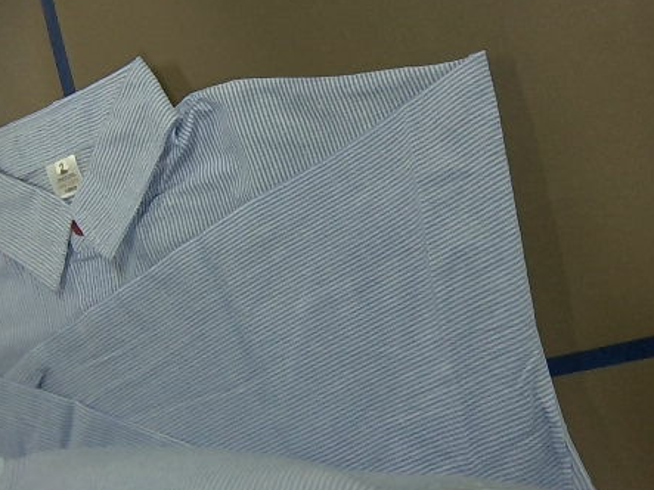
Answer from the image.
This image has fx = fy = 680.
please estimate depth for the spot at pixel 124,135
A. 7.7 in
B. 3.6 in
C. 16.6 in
C. 16.6 in
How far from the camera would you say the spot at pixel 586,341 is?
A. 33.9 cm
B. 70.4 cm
A. 33.9 cm
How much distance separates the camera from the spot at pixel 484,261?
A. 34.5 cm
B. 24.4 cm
A. 34.5 cm
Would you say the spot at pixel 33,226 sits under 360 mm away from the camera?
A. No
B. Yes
A. No
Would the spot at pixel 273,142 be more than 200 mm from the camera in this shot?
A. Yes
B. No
A. Yes
